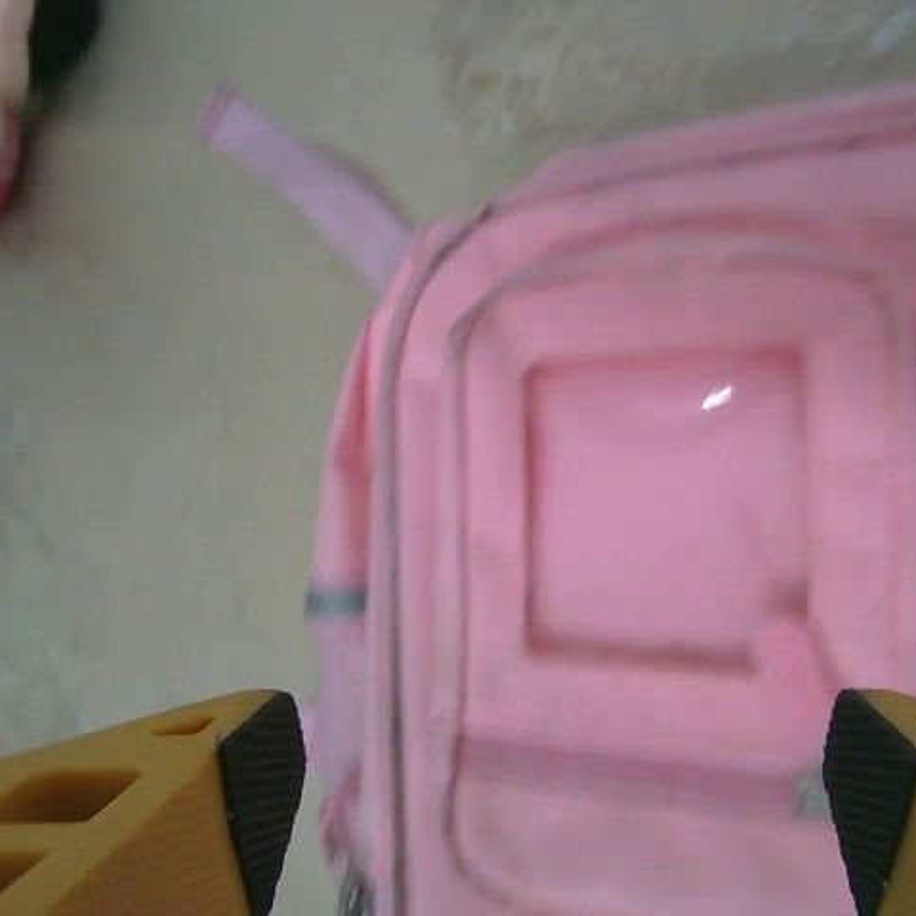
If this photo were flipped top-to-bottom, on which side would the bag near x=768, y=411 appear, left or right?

Right.

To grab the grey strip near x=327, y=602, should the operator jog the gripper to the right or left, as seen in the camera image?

Left.

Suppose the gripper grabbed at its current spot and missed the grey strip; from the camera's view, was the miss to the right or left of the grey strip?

Right.

